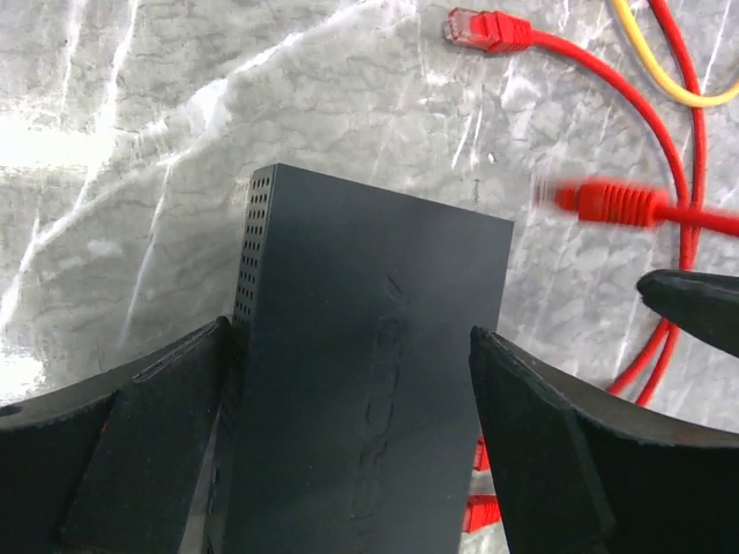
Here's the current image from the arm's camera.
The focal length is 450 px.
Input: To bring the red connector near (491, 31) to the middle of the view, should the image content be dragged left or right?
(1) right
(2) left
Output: 2
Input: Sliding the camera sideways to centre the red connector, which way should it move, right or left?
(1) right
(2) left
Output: 1
